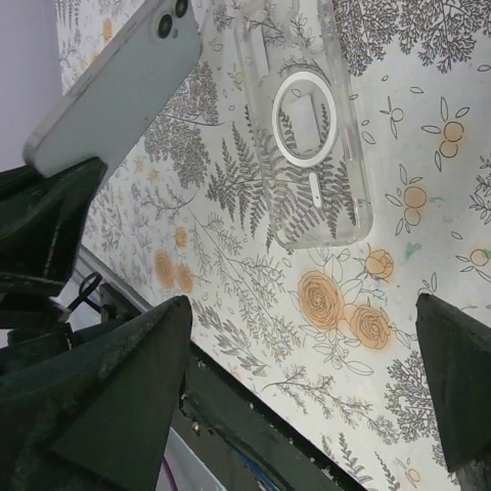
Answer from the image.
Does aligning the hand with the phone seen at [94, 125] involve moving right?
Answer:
no
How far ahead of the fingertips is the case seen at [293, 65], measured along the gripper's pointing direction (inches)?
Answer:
Approximately 6.7 inches.
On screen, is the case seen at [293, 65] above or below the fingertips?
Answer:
In the image, the case seen at [293, 65] is above the fingertips.
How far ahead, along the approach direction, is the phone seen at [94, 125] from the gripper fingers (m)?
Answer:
0.139 meters along the approach axis.
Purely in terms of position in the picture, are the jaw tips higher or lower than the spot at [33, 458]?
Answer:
In the picture, the jaw tips appear higher than the spot at [33, 458].
